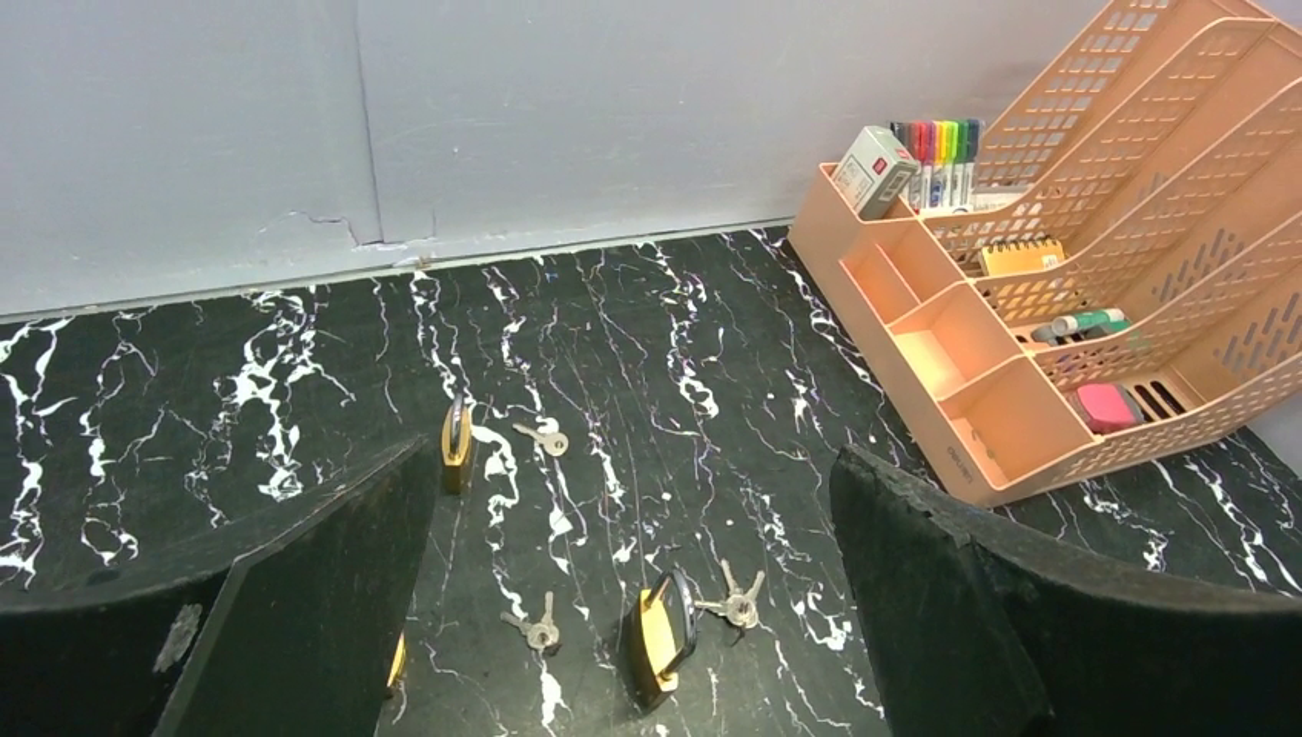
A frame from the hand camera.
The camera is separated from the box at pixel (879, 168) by 58.6 cm.
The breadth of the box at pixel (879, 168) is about 6.0 cm.
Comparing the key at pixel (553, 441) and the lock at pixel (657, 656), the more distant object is the key.
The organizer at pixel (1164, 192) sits 54.2 cm from the camera.
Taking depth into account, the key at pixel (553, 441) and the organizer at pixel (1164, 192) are 53.9 cm apart.
